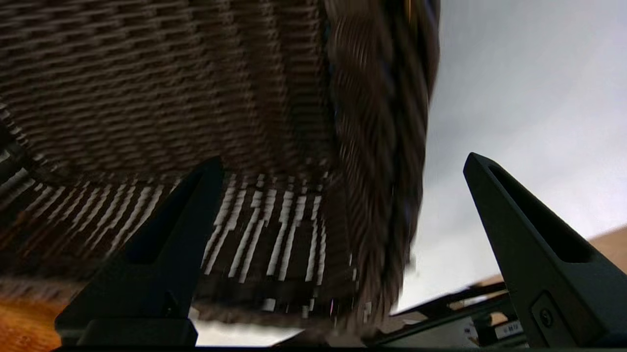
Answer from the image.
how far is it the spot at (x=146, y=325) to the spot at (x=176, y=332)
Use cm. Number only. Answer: 0.7
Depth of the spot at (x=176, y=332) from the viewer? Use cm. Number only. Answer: 6.1
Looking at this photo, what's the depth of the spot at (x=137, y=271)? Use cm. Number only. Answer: 7.4
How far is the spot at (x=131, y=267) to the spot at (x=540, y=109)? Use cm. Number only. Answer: 29.3
